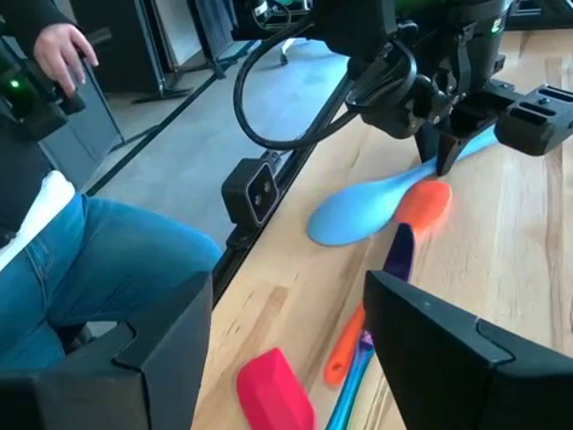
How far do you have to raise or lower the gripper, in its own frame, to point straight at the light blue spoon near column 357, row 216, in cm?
Down by 6.3 cm

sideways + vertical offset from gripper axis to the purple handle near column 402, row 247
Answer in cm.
Right by 10.2 cm / down by 7.3 cm

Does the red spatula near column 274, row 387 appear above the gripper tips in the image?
No

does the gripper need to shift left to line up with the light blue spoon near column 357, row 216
No

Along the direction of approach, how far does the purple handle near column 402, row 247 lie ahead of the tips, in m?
Approx. 0.182 m

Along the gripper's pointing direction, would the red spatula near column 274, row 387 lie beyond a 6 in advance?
No

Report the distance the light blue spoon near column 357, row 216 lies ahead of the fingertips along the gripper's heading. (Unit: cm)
Approx. 22.1 cm

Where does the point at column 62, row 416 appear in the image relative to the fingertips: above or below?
Below

